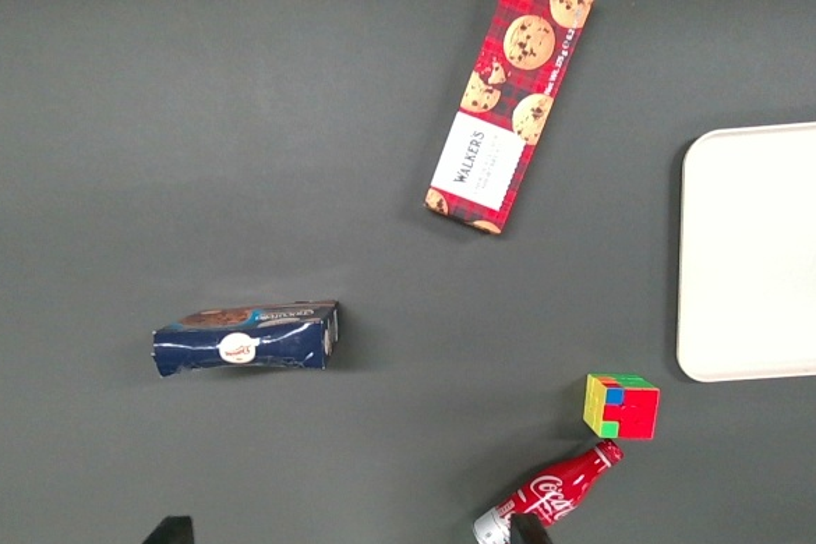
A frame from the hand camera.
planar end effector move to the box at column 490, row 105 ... right 11 centimetres; up 21 centimetres
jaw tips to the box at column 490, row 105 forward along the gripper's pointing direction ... 36 centimetres
